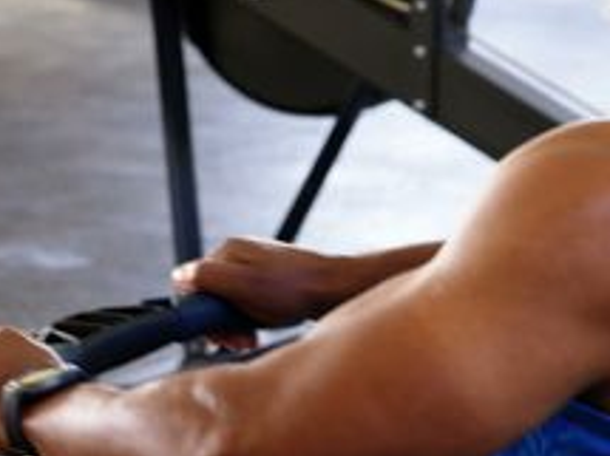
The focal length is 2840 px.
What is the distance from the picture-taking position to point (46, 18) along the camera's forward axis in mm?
7684

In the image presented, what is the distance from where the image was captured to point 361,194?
5.73m

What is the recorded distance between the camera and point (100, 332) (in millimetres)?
2027

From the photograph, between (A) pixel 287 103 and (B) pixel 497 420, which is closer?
(B) pixel 497 420

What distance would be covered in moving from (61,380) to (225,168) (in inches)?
160

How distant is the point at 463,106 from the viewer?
13.7 ft

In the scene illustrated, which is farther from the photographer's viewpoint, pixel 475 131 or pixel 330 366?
pixel 475 131

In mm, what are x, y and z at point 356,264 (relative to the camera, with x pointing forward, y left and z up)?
(2198, -39, -28)

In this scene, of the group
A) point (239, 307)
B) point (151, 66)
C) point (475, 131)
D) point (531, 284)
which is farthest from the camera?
point (151, 66)

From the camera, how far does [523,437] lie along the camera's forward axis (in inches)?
67.0

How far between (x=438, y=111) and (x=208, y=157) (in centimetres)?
183

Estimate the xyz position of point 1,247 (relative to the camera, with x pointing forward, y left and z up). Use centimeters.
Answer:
(520, 56, -4)

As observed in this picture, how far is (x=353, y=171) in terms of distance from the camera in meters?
5.93

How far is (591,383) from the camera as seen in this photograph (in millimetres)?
1664

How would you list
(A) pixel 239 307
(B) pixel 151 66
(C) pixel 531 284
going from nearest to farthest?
1. (C) pixel 531 284
2. (A) pixel 239 307
3. (B) pixel 151 66

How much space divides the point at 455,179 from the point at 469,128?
171cm

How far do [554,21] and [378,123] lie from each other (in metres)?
1.39

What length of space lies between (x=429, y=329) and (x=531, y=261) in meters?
0.07

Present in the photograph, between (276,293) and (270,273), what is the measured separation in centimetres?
2

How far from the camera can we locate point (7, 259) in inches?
202

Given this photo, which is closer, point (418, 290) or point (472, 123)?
point (418, 290)

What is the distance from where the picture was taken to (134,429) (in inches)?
70.2

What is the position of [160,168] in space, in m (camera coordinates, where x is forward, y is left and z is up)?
(5.91, 0.30, 0.12)
